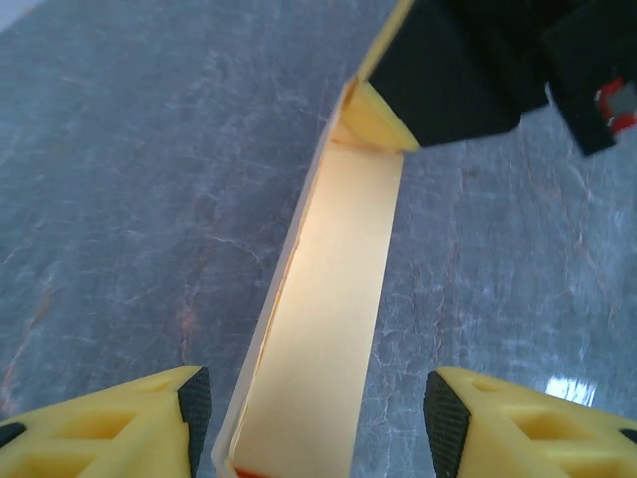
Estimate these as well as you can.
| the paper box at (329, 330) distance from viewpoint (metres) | 0.140 |
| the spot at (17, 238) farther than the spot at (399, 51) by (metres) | 0.155 |
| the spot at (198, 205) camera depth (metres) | 0.296 |
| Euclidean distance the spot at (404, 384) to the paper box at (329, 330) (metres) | 0.123 |
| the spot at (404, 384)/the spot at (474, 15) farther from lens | spot at (404, 384) |
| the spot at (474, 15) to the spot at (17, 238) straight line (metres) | 0.321 |
